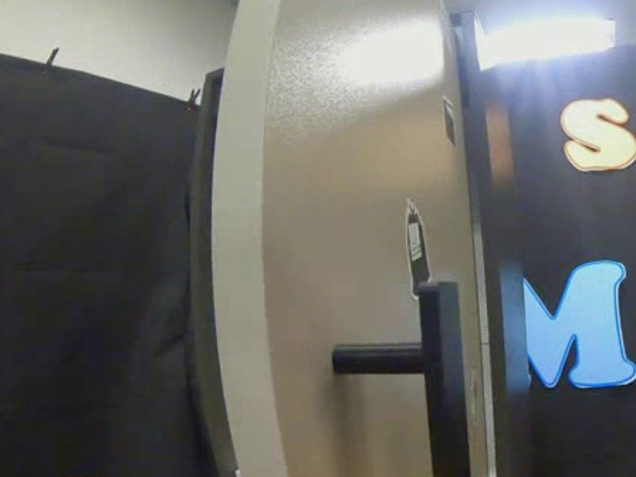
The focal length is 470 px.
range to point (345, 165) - 6 in
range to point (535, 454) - 31 in
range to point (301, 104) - 5 in
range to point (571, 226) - 36 in
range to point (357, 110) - 7 in
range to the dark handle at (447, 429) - 4 in
